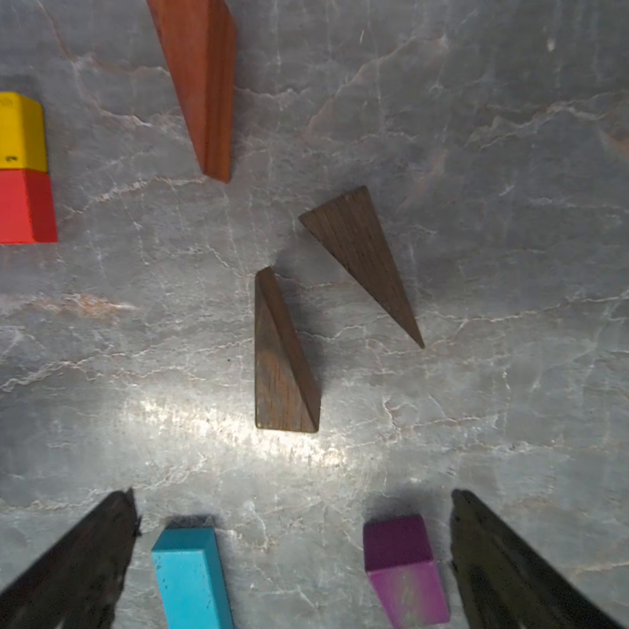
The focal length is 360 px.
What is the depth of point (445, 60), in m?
0.142
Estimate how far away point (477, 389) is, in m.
0.162
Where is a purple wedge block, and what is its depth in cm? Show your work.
Pixel: (396, 543)
Endpoints: (371, 583), (435, 564)
Size in pixels = sqrt((435 - 371)^2 + (583 - 564)^2) = 67 px
Actual size ≈ 2.9 cm
Depth = focal length * actual size / size in pixels = 360 * 2.9 / 67 = 15.6 cm
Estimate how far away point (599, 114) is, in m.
0.138
